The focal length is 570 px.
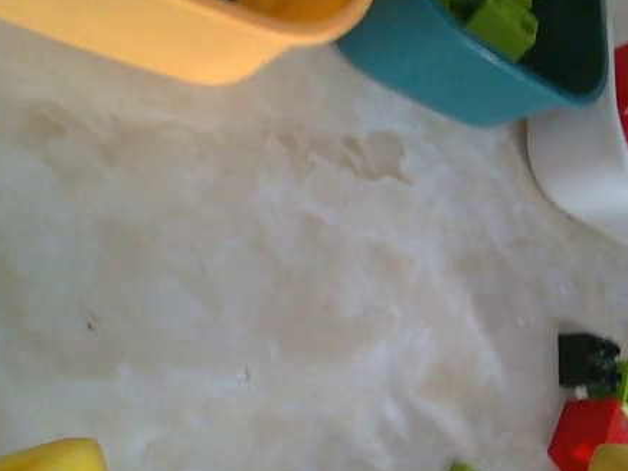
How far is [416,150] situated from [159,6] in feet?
0.549

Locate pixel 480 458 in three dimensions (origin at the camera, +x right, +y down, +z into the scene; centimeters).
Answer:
(8.3, 11.2, 27.4)

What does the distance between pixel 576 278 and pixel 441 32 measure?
0.208 meters

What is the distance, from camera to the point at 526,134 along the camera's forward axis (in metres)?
0.353

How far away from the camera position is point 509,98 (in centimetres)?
27.4

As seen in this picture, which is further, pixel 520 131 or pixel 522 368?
pixel 520 131

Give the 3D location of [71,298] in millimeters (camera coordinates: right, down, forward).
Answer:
(-78, 20, 185)

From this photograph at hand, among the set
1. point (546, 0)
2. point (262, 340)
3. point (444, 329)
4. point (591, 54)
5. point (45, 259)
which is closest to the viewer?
point (45, 259)

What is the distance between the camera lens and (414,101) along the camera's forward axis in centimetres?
30.4

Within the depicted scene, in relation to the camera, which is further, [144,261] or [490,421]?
[490,421]

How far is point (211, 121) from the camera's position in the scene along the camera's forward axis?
0.753 ft

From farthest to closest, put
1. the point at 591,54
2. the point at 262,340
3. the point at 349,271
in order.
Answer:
the point at 591,54 → the point at 349,271 → the point at 262,340

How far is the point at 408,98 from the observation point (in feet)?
0.991

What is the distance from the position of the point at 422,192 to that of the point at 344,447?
0.134 metres

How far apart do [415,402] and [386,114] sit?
143mm

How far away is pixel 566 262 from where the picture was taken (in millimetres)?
357

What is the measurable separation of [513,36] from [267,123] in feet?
0.458

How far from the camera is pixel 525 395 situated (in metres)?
0.305

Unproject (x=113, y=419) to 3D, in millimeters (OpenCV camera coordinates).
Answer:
(-65, 60, 183)

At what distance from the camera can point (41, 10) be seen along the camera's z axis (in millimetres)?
175

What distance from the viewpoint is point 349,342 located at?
0.244 meters

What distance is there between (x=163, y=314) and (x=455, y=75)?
0.166 metres

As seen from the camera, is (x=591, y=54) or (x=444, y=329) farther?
(x=591, y=54)
